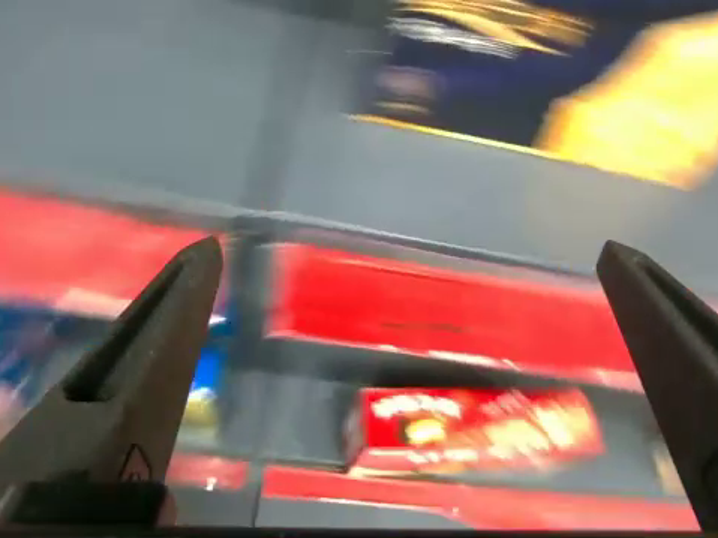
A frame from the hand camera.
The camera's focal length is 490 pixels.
The surface at (393, 161) is at a depth of 22.3 cm.
The 3D distance between the surface at (140, 396) and the surface at (29, 188) comes to 14.6 cm.
The camera sees the surface at (140, 396) at a depth of 8.0 cm.
The surface at (183, 164) has a depth from the camera of 20.0 cm.
The camera's distance to the surface at (180, 167) comes out to 20.0 cm.
Out of the surface at (29, 188) and the surface at (176, 286), the one further from the camera is the surface at (29, 188).
